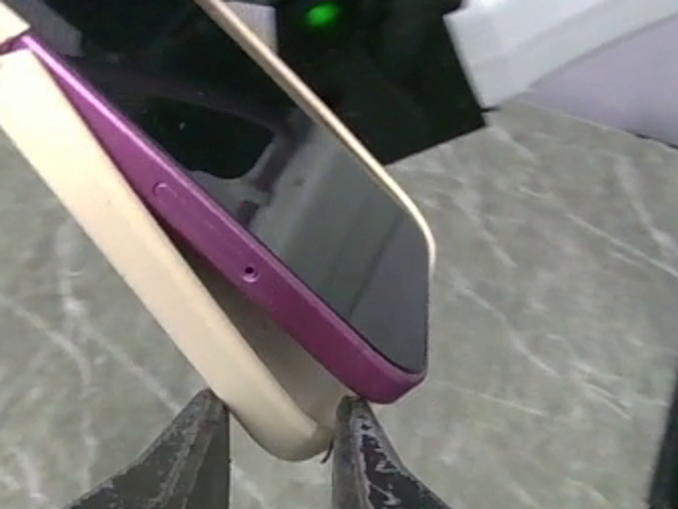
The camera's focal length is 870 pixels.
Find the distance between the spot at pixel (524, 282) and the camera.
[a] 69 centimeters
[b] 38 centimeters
a
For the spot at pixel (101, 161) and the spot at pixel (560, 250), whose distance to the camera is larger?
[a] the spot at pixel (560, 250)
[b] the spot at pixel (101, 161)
a
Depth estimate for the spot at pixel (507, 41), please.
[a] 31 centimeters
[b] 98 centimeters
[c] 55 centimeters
a
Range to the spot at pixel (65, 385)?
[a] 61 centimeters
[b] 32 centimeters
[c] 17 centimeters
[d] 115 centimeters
a
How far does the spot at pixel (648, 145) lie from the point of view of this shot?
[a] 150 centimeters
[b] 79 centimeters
b
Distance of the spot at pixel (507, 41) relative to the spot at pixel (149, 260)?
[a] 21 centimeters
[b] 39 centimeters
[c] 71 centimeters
a
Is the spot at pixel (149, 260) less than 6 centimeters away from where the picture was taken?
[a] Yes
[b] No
b
